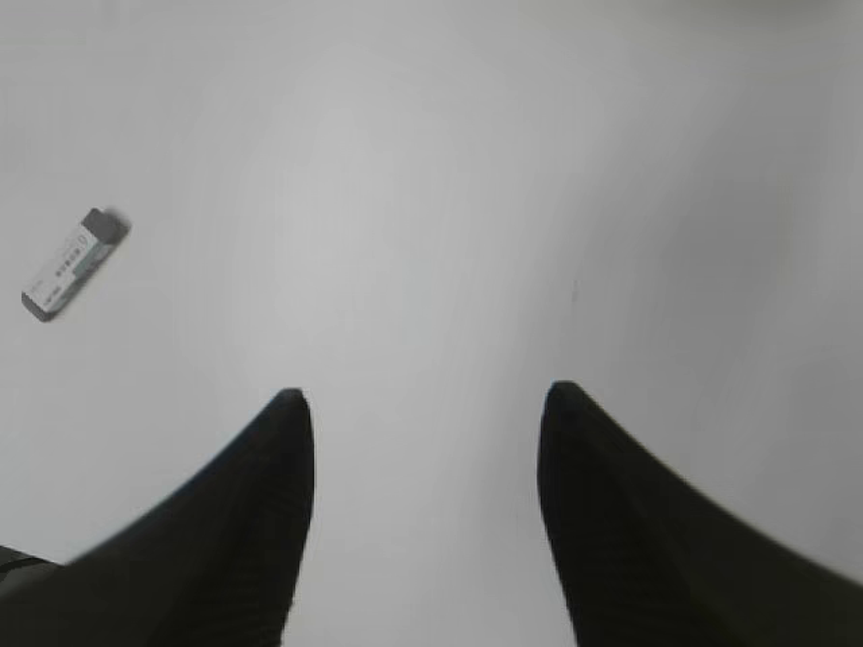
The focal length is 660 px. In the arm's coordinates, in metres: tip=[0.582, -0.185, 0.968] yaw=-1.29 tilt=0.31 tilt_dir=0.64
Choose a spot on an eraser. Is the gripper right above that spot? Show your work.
Eraser: at (100, 232)
Spot straight below the gripper: (465, 300)
Offset right in the picture: about -0.166 m
Offset up in the picture: about 0.031 m
Picture right, in the arm's axes = (cos(yaw), sin(yaw)) = (cos(-1.29), sin(-1.29)) = (0.277, -0.961)
Picture up, in the arm's axes = (-sin(yaw), cos(yaw)) = (0.961, 0.277)
Move = offset right * picture right + offset up * picture up = -0.166 * (0.277, -0.961) + 0.031 * (0.961, 0.277) = (-0.016, 0.168) m
Goal = tip + move = (0.582, -0.185) + (-0.016, 0.168) = (0.566, -0.017) m
Distance to move = sqrt((-0.016)^2 + 0.168^2) = 0.169 m
Lined up (within 0.02 m)? 0.169 >= 0.02, so no
